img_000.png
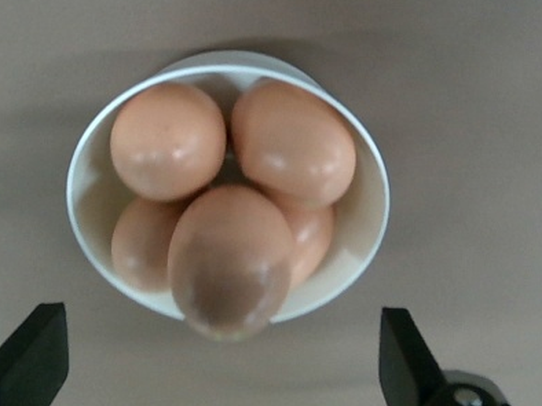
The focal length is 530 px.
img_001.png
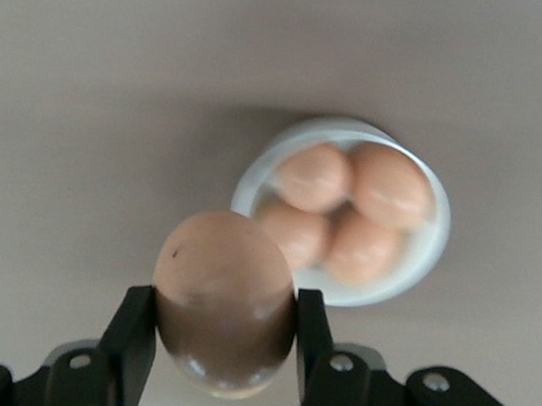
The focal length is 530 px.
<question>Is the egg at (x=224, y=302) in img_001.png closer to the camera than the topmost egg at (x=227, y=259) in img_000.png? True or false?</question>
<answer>true</answer>
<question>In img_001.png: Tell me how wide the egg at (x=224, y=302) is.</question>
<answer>roughly 1.5 in</answer>
